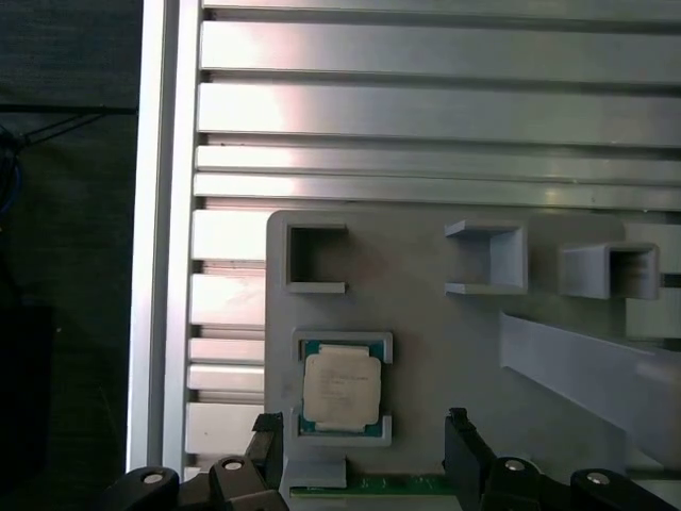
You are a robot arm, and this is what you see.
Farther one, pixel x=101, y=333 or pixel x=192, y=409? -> pixel x=101, y=333
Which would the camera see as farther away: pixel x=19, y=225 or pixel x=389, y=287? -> pixel x=19, y=225
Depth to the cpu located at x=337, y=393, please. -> approximately 237 mm
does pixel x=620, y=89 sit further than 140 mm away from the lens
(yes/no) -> yes
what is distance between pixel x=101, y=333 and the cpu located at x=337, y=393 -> approximately 1081 mm
